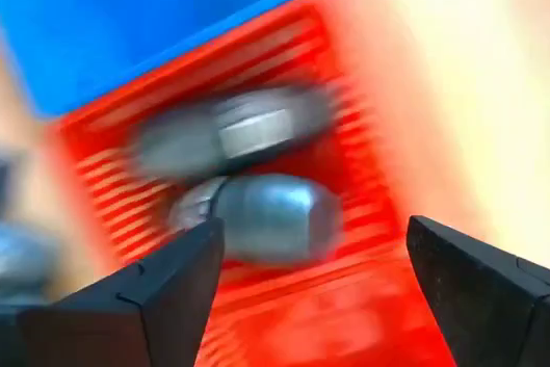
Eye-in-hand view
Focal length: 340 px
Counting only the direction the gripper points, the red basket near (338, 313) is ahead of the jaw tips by 0.079 m.
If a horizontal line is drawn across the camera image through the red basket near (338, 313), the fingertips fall above it.
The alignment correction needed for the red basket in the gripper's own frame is 0.020 m to the right and 0.103 m down.
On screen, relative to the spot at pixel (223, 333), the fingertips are higher.
